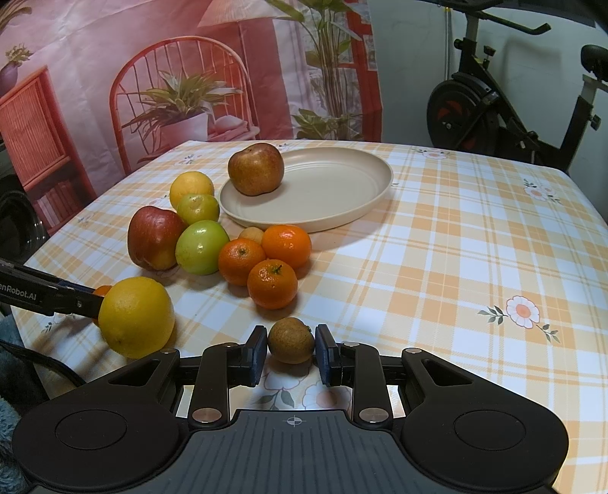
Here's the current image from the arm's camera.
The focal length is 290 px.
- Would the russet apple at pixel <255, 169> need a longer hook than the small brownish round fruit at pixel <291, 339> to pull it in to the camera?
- Yes
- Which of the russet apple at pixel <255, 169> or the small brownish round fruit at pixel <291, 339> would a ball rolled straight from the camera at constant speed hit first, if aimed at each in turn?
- The small brownish round fruit
